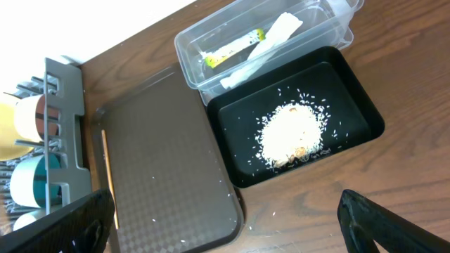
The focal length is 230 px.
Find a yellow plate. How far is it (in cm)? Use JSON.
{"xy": [13, 151], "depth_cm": 54.9}
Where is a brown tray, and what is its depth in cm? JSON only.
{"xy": [180, 215], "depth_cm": 46.2}
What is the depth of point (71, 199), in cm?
49.3
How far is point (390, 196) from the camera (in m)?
0.36
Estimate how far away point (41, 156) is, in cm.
48.3
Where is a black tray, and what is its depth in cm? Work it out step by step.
Position in the image: (318, 74)
Edges: (218, 142), (362, 88)
Size in the image = sqrt((362 - 218)**2 + (142 - 88)**2) = 154 px
Actual size ~ 28.0 cm
Distance from the camera = focal length * actual size / size in the image = 230 * 28.0 / 154 = 41.8 cm
